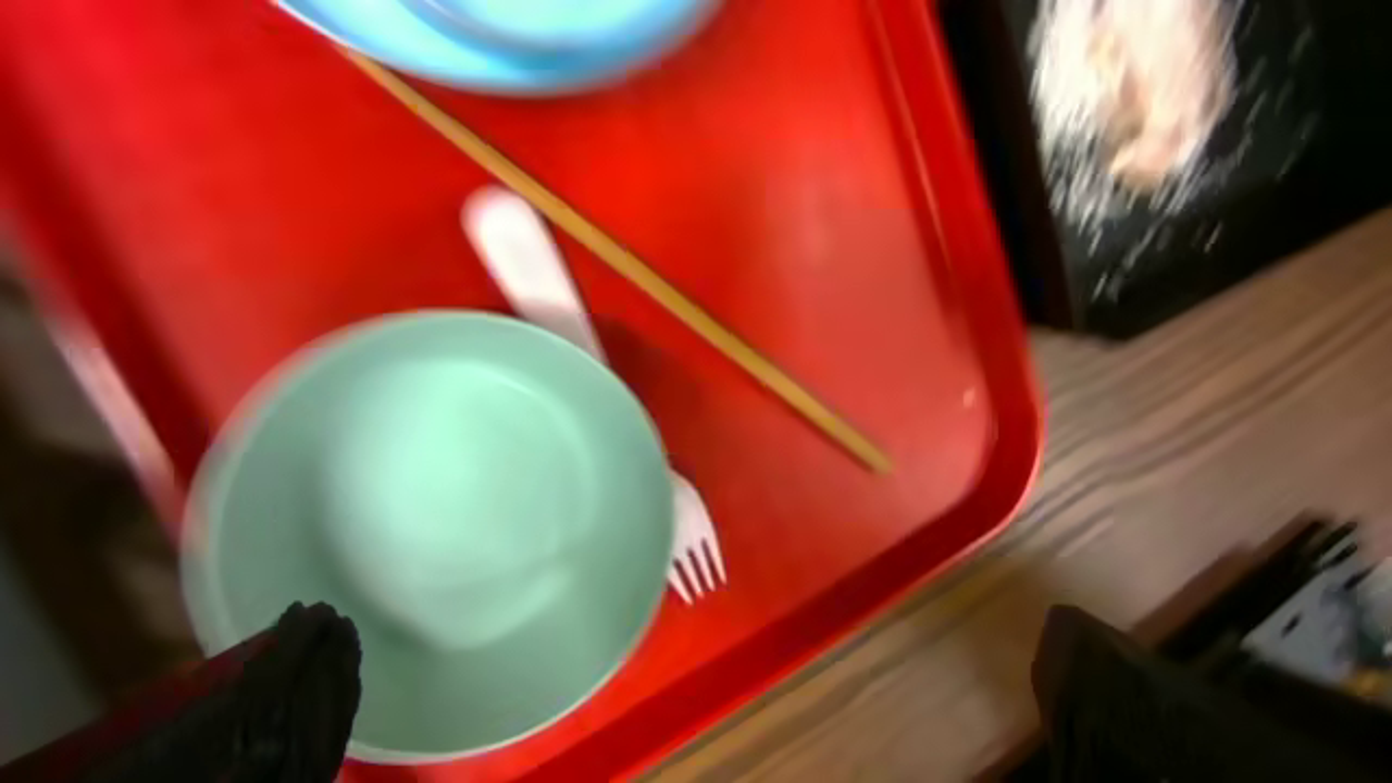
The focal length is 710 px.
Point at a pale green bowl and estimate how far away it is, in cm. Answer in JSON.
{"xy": [425, 523], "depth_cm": 22.3}
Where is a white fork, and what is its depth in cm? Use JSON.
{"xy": [533, 240], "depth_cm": 22.5}
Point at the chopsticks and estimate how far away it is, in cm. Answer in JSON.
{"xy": [631, 275], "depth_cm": 24.2}
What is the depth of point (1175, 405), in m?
0.36
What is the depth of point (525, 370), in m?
0.21
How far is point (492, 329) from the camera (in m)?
0.19
